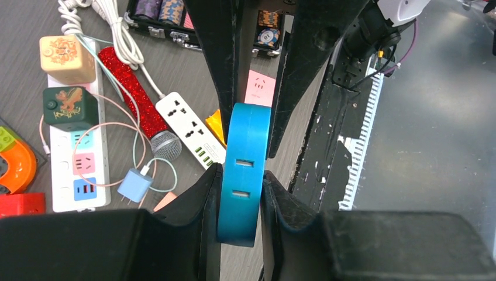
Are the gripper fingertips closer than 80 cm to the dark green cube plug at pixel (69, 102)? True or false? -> true
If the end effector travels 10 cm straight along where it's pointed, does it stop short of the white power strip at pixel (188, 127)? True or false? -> true
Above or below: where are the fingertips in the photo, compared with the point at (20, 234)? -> In the photo, the fingertips are above the point at (20, 234).
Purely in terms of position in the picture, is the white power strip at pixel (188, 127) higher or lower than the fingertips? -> The white power strip at pixel (188, 127) is higher in the picture.
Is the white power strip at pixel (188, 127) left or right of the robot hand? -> Left, I think.
